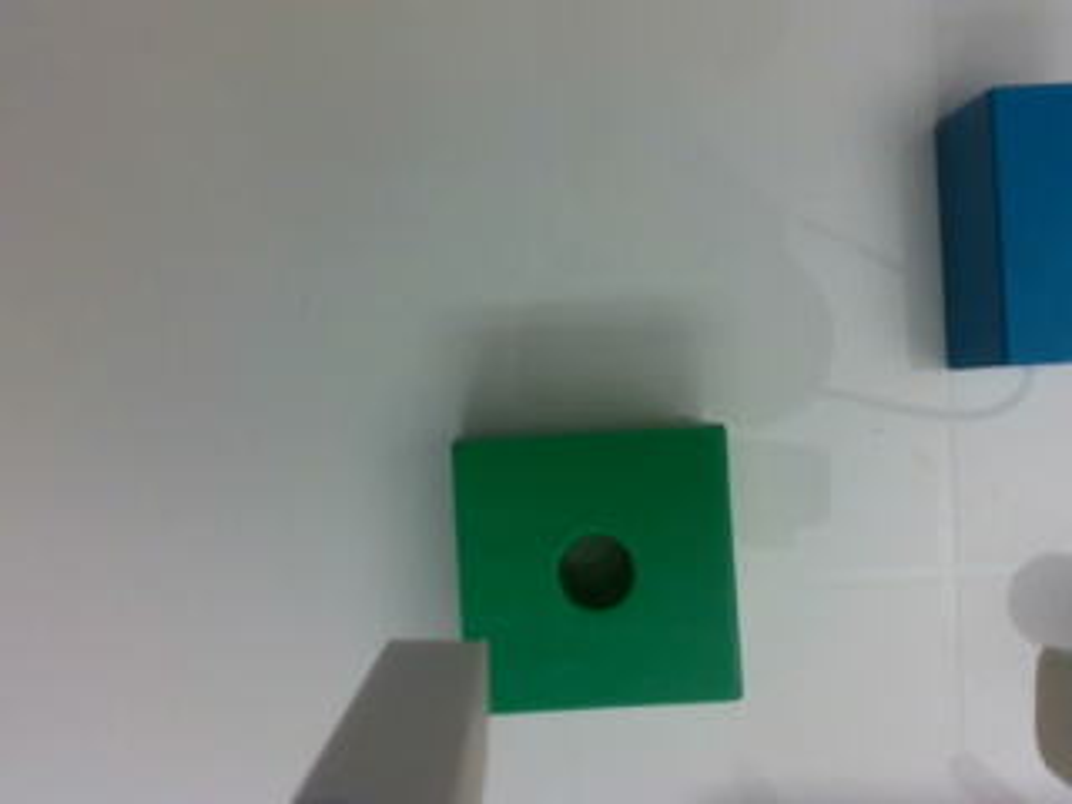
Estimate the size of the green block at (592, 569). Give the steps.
Physical span ≈ 5.8 cm
Edges: (459, 578), (730, 561)
Span in the image = √((730 - 459)² + (578 - 561)²) = 272 px
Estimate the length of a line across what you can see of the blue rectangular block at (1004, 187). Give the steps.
Physical span ≈ 5.8 cm
Edges: (1004, 88), (1004, 363)
Span in the image = 363 - 88 = 275 px
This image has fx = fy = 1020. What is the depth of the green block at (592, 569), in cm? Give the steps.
Depth = focal length · physical span / span in the image = 1020 · 5.8 / 272 = 21.8 cm
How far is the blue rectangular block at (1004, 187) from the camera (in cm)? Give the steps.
Depth = focal length · physical span / span in the image = 1020 · 5.8 / 275 = 21.5 cm
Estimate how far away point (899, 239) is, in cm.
24.9
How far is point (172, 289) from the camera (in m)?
0.249
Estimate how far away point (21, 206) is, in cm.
24.9
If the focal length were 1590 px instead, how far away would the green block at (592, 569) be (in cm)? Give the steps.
Depth = focal length · physical span / span in the image = 1590 · 5.8 / 272 = 33.9 cm
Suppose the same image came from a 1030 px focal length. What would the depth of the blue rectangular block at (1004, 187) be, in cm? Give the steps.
Depth = focal length · physical span / span in the image = 1030 · 5.8 / 275 = 21.7 cm
